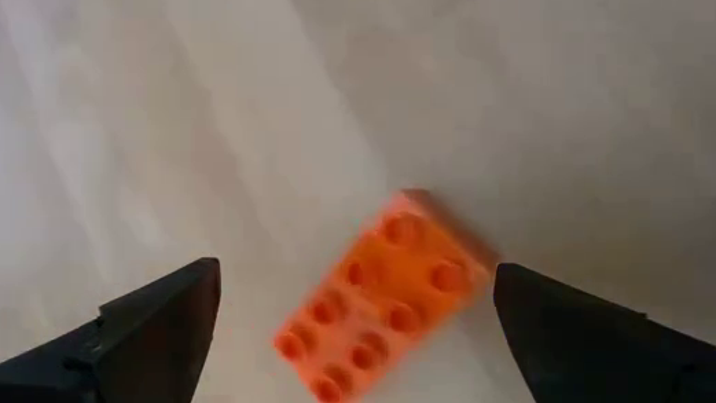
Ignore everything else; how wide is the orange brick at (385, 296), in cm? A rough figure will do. 3 cm
